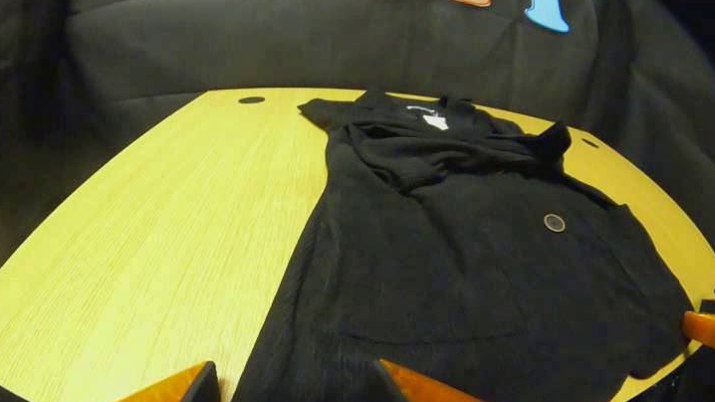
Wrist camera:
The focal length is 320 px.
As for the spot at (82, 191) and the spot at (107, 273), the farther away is the spot at (82, 191).
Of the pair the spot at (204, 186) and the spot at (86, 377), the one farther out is the spot at (204, 186).
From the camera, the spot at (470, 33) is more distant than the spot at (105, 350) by 56.2 centimetres.
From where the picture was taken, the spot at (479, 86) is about 76.2 centimetres away.
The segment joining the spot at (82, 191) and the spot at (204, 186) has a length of 15.2 centimetres.
